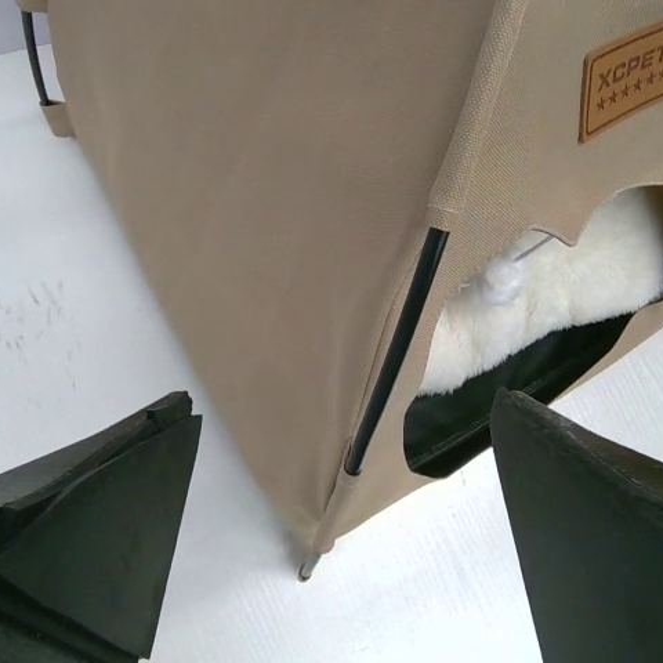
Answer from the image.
For someone behind the camera facing the same way, is the thin black pole at (31, 37) on their left-hand side?

Yes

Bucketing x into two bins where bin 0 is the left half, which does the thin black pole at (31, 37) fall in, column 0 or column 1?

Column 0

